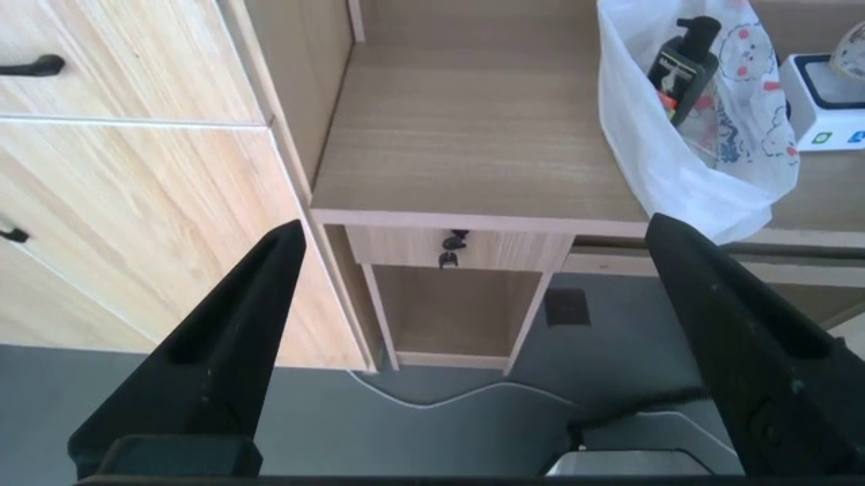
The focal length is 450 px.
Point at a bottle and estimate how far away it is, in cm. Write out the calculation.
Pixel: (683, 69)
Edge pixels: (660, 51), (707, 80)
Size in pixels = √((707 − 660)² + (80 − 51)²) = 55 px
Real size ≈ 6.2 cm
Distance from the camera = focal length × real size / size in pixels = 450 × 6.2 / 55 = 50.7 cm
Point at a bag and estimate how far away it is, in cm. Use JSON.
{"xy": [710, 180], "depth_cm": 41.5}
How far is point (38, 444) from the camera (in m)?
1.080
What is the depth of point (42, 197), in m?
0.544
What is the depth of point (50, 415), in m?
1.119
